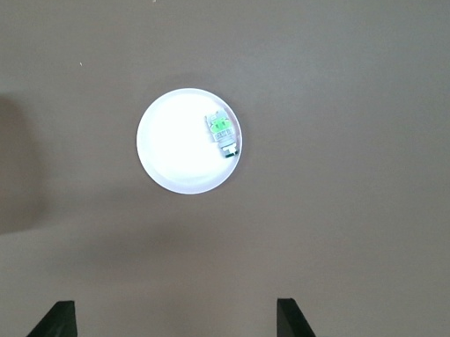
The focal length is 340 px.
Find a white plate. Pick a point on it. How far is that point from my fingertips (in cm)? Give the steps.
Where the fingertips would meet: at (176, 305), depth ≈ 16.4 cm
White plate: at (180, 154), depth ≈ 61.2 cm
Forward = object depth − fingertip depth = 61.2 − 16.4 = 44.8 cm
Right of the fingertips ≈ -2.2 cm
Down from the fingertips ≈ -10.9 cm
Straight-line distance = √(forward² + right² + down²) = √(44.8² + (-2.2)² + (-10.9)²) = 46.2 cm
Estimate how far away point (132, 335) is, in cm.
67.9
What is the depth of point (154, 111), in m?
0.596
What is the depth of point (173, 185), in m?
0.616
